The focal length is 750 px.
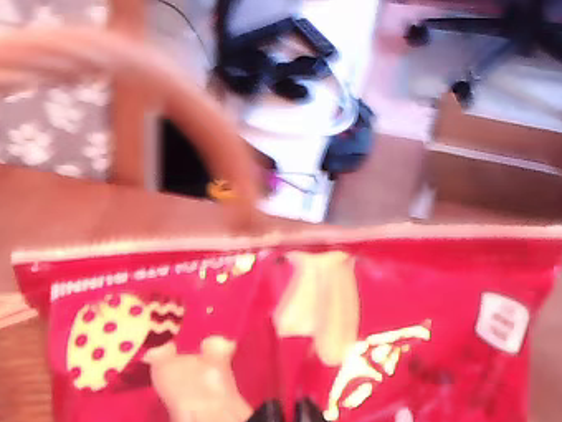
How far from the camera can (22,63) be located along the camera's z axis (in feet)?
0.541

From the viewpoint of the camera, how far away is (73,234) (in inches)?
19.99

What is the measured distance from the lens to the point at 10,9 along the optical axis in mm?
513

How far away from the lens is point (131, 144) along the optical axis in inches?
21.32

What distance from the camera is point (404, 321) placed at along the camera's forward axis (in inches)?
5.87

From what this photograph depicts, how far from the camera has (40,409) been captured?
1.070 feet

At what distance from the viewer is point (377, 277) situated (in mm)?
152

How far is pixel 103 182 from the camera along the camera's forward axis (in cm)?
55.8

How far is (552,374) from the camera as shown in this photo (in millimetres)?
440
